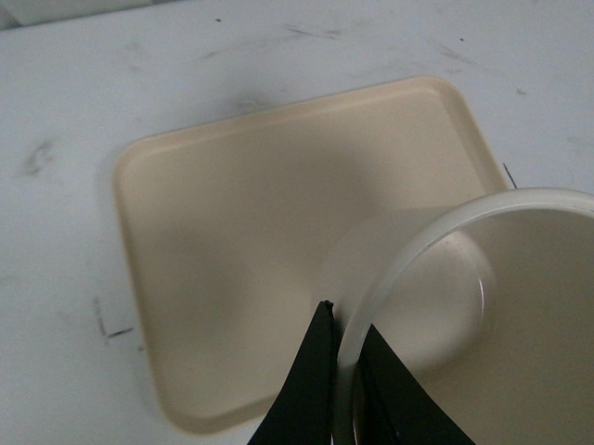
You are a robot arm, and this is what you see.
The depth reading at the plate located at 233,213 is 28 cm.
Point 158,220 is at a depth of 27 cm.
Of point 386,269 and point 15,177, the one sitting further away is point 15,177.
